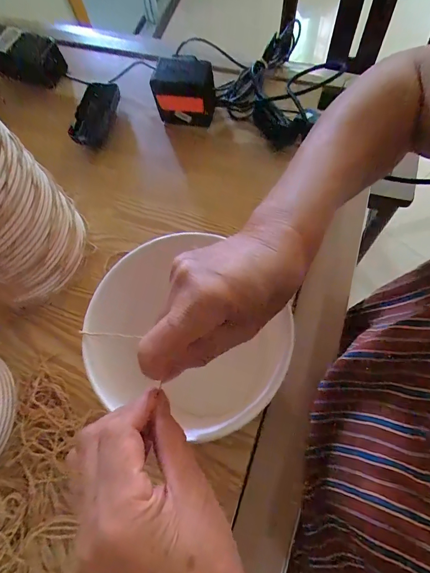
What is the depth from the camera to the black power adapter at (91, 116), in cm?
51.8
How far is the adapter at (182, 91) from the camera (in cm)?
49.3
